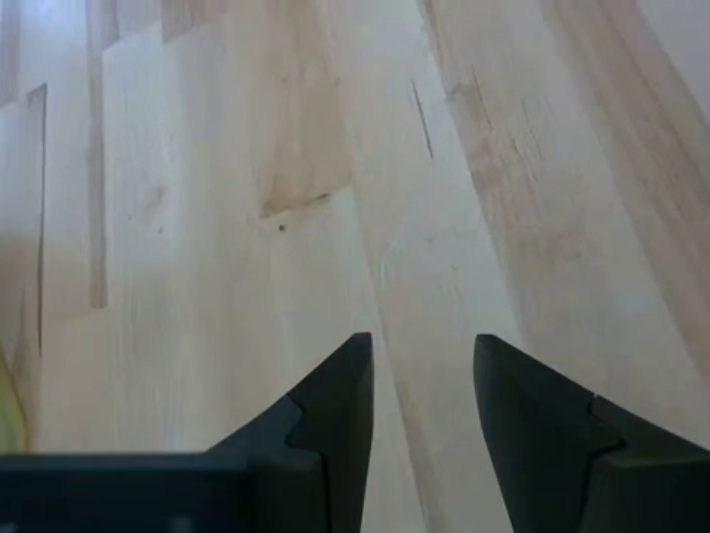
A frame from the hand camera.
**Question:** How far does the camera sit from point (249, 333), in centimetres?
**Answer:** approx. 19.5 centimeters

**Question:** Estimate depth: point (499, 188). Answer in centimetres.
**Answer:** approx. 16.8 centimeters

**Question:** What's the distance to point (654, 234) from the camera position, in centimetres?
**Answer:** approx. 14.5 centimeters

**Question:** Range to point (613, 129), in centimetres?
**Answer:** approx. 15.7 centimeters

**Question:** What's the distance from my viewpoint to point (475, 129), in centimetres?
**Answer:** approx. 17.8 centimeters

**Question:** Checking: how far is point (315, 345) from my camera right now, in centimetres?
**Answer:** approx. 18.2 centimeters

